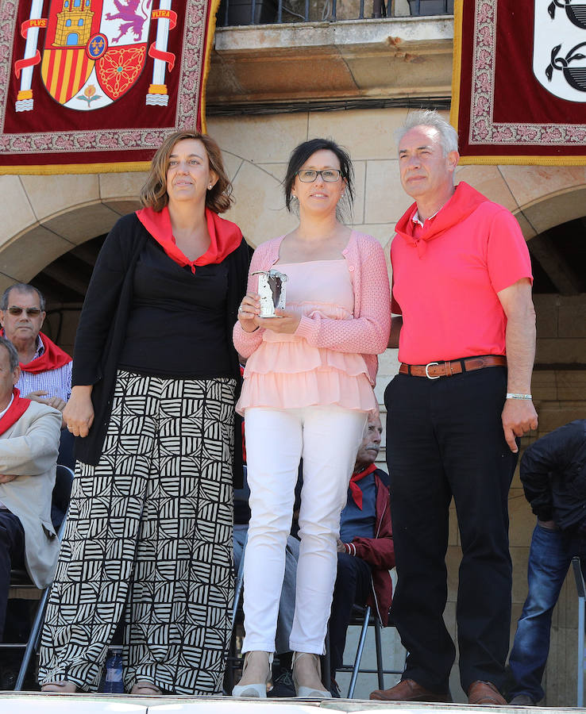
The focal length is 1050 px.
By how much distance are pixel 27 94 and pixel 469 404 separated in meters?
4.49

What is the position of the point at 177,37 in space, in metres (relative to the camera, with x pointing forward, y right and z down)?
(6.55, -0.72, -2.00)

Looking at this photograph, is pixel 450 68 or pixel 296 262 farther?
pixel 450 68

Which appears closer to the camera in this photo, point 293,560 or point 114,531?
point 114,531

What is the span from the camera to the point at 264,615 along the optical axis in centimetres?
334

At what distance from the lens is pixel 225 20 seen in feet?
23.1

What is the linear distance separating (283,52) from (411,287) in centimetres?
357

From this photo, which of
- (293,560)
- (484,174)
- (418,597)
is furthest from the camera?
(484,174)

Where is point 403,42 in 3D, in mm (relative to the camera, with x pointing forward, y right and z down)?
(6512, 689, -1959)

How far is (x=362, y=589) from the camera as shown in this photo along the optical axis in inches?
186

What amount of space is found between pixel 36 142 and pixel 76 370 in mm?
3474

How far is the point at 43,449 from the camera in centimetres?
457

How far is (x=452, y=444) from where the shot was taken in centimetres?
339

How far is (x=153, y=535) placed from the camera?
3.66 m

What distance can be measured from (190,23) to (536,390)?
495cm

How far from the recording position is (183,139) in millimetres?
3922

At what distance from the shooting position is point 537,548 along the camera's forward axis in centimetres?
484

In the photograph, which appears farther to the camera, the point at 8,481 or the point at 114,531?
the point at 8,481

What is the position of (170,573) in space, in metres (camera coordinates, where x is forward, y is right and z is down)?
(3.62, -0.42, 0.75)

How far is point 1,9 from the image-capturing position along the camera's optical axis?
692cm

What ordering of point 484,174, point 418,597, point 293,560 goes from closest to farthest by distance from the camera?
point 418,597, point 293,560, point 484,174

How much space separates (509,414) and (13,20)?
4972mm

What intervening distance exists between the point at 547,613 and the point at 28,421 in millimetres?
2530
